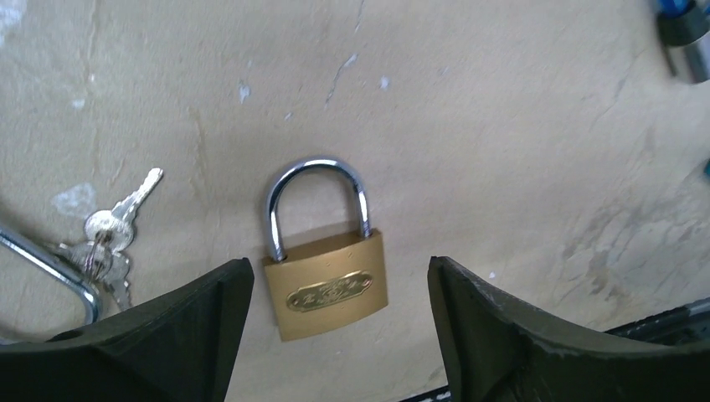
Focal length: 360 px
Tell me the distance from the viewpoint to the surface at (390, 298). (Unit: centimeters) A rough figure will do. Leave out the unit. 24
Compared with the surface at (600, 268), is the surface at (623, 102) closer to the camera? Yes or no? yes
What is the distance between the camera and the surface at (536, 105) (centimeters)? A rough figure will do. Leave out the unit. 23
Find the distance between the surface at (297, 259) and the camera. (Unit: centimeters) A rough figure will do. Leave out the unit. 19
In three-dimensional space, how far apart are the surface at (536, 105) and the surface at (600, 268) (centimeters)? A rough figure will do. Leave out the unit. 18
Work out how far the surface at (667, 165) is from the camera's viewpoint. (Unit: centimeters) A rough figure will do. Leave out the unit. 31
